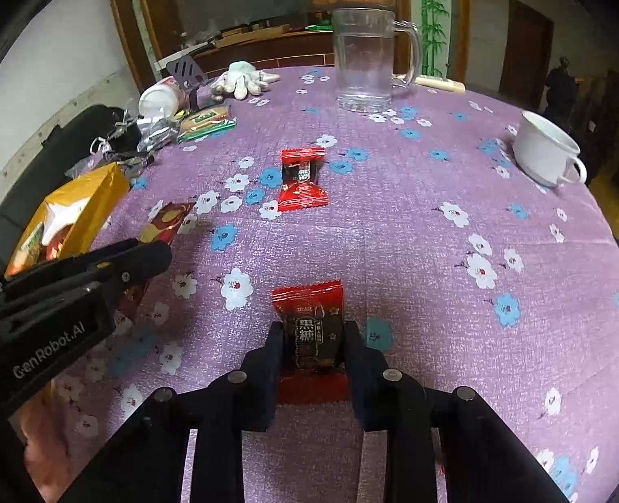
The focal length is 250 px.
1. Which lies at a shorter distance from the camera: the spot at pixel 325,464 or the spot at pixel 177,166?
spot at pixel 325,464
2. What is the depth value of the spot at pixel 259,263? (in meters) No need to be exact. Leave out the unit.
0.16
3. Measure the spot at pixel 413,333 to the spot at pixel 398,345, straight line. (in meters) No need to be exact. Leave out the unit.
0.01
